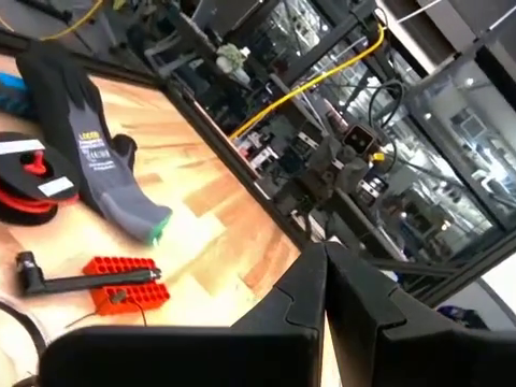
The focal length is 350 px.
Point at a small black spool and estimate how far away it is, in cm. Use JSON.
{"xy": [18, 183], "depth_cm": 24.7}
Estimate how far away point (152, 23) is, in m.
3.249
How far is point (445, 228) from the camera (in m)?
3.449
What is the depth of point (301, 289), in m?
0.071
